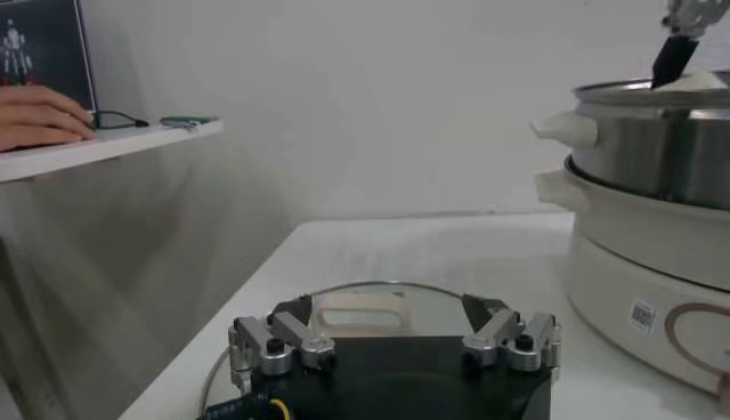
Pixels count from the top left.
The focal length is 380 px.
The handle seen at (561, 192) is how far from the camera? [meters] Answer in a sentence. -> The z-distance from the camera to the handle seen at (561, 192) is 0.346 m.
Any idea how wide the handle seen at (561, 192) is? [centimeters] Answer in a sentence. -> The true width of the handle seen at (561, 192) is 2.8 cm.
